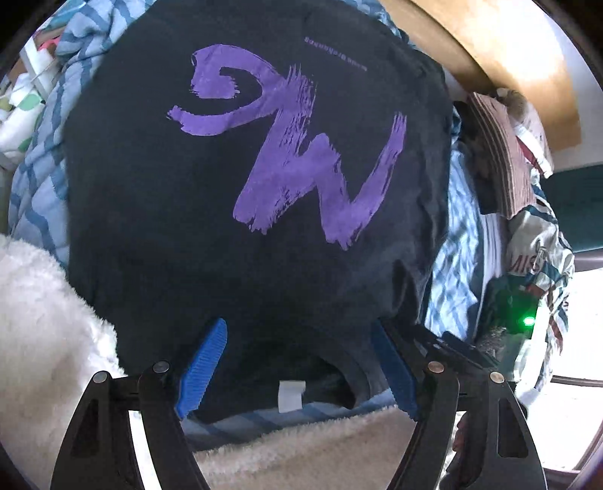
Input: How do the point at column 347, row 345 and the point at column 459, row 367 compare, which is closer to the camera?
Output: The point at column 459, row 367
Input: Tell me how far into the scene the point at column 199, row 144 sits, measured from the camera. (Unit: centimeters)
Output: Roughly 16.5 centimetres
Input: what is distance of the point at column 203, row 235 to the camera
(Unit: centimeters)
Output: Roughly 16.9 centimetres
